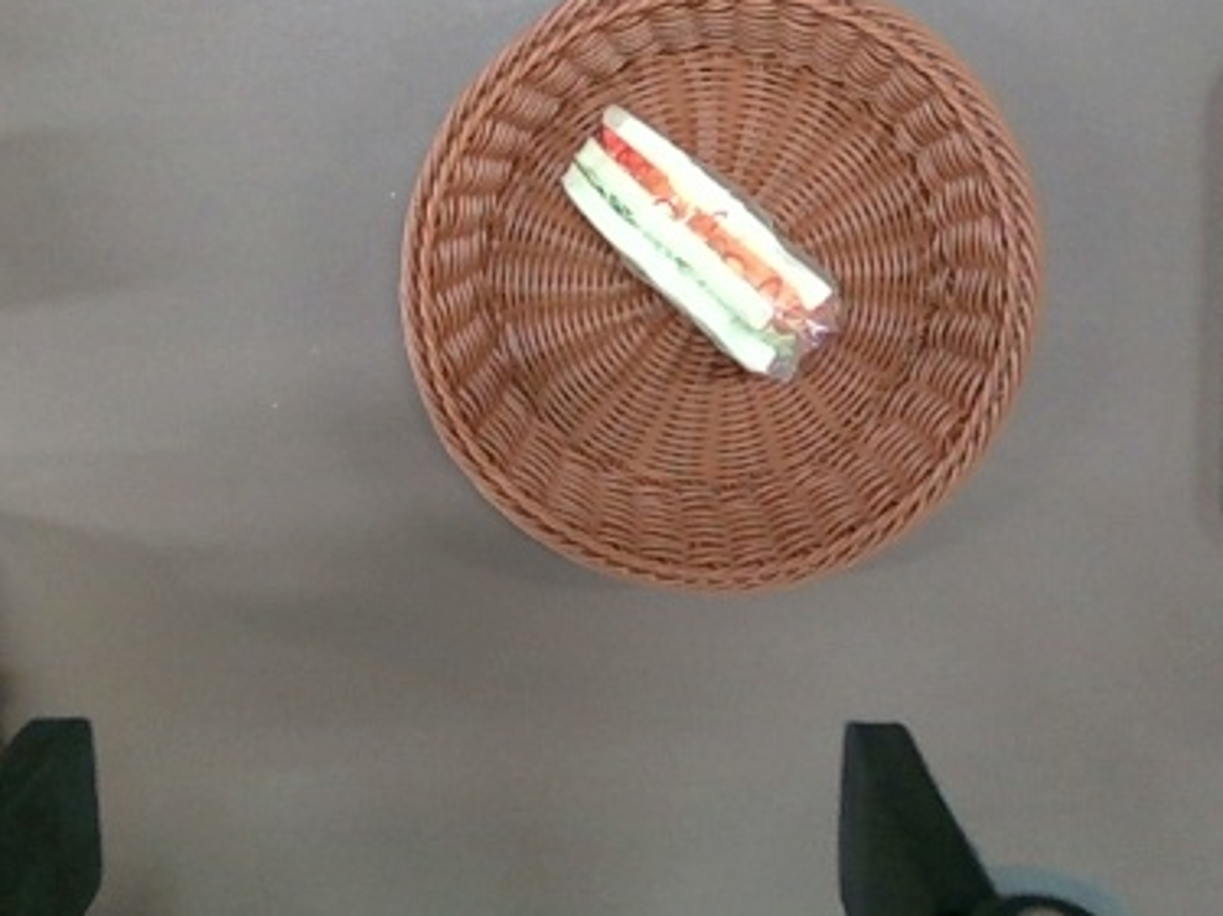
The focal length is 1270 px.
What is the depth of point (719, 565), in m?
0.616
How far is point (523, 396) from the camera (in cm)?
63.6
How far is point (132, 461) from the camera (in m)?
0.661
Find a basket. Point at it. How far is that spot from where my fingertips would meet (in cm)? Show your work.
Where the fingertips would meet: at (479, 741), depth ≈ 16.3 cm
Basket: at (670, 467), depth ≈ 64.2 cm
Ahead = object depth - fingertip depth = 64.2 - 16.3 = 47.9 cm
Right of the fingertips ≈ 6.1 cm
Down from the fingertips ≈ 1.4 cm
Total distance = √(ahead² + right² + down²) = √(47.9² + 6.1² + 1.4²) = 48.3 cm
